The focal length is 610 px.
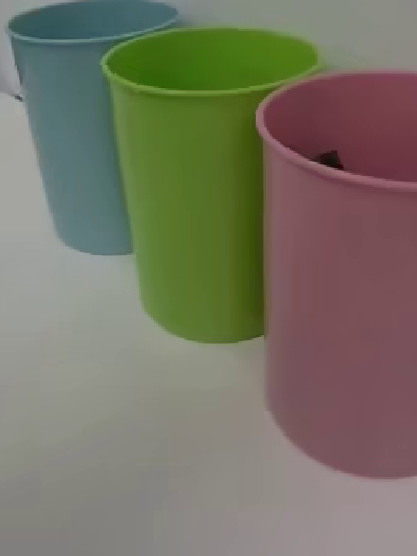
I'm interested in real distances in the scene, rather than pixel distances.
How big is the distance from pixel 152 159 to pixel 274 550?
261 mm

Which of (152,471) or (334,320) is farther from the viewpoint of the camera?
(152,471)

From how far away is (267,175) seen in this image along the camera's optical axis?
34.6 cm

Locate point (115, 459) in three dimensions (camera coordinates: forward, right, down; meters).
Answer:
(0.428, -0.064, 0.123)

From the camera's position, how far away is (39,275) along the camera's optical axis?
1.961 feet

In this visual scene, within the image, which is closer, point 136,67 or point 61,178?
point 136,67

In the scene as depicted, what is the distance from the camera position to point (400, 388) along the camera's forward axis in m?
0.36

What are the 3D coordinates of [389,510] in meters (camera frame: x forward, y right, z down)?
(0.391, 0.113, 0.144)

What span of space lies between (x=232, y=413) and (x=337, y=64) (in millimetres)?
289

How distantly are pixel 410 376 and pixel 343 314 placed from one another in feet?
0.18

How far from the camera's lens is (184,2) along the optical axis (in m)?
0.59

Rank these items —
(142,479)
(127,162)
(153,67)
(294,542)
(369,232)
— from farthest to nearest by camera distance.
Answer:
(153,67) → (127,162) → (142,479) → (294,542) → (369,232)

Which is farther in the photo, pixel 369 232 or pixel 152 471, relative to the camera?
pixel 152 471

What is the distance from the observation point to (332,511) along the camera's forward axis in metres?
0.39

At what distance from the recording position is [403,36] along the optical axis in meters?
0.43

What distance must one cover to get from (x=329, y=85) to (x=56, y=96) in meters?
0.25

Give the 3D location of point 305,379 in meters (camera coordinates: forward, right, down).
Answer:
(0.390, 0.061, 0.063)

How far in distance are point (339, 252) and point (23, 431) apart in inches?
10.69

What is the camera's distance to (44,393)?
47.8 centimetres

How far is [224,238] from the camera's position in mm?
449

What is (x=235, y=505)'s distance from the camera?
0.40 m

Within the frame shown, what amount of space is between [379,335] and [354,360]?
2.5 centimetres

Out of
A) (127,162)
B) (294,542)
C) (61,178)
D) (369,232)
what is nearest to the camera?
(369,232)
